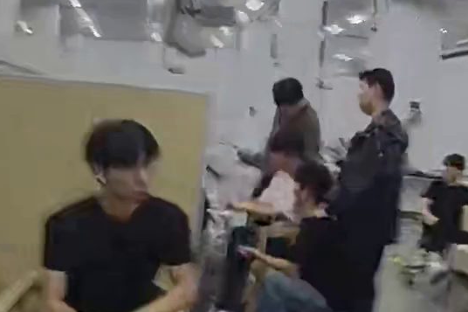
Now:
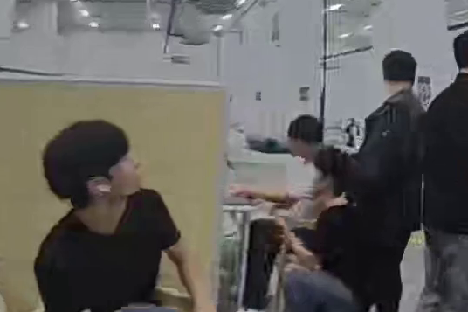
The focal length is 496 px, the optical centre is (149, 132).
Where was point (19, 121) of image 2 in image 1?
[18, 114]
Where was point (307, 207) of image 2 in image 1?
[288, 217]
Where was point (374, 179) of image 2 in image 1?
[356, 196]
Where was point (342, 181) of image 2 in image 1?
[322, 194]
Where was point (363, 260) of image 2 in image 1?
[339, 271]
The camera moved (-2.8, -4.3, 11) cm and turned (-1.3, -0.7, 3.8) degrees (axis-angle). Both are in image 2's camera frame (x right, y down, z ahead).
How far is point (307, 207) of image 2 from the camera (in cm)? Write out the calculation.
Match in image 1: (288, 217)
Lens distortion: too large to triangulate
Estimated depth: about 277.4 cm
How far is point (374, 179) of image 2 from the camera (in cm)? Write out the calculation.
Match in image 1: (356, 196)
Lens distortion: too large to triangulate
Estimated depth: about 230.2 cm
